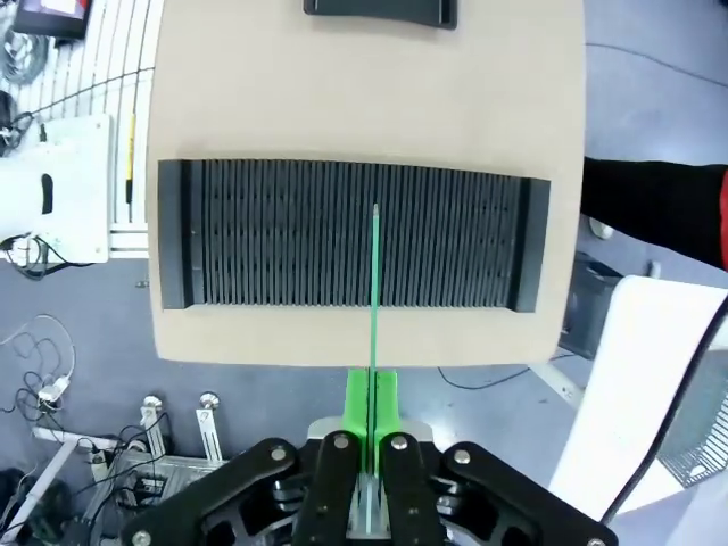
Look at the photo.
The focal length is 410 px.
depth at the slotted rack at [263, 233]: 18.6 inches
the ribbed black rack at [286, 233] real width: 6.9 inches
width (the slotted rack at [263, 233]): 7.0 inches
